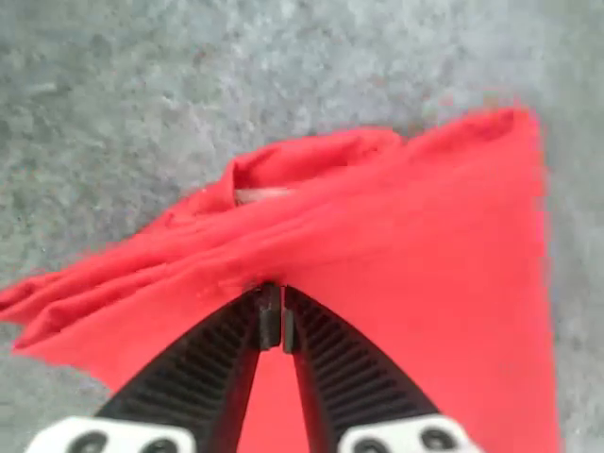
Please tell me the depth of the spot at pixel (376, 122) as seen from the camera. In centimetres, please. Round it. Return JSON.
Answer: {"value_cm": 14}
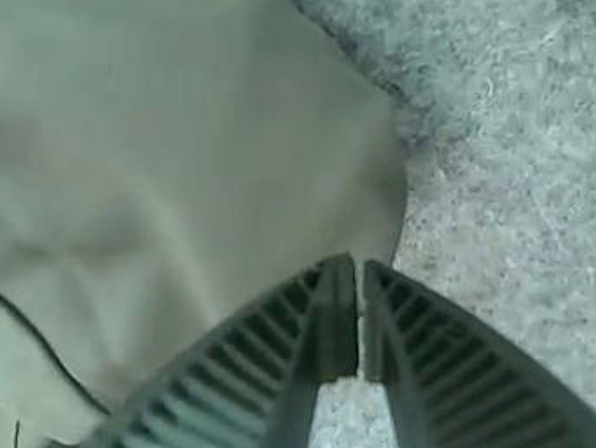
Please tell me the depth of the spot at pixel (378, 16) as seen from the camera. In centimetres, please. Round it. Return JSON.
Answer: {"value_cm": 19}
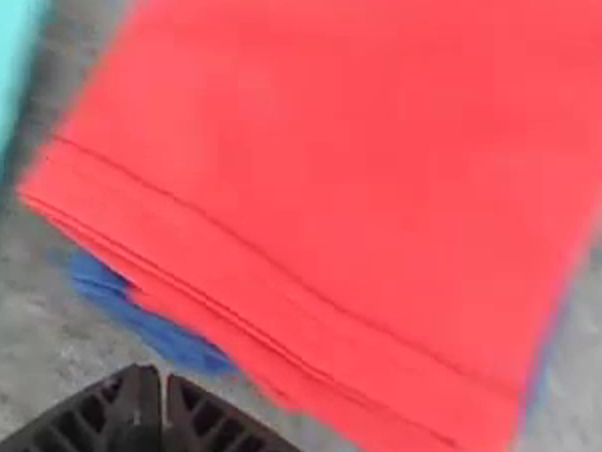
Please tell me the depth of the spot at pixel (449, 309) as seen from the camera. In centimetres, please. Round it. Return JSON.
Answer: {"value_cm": 24}
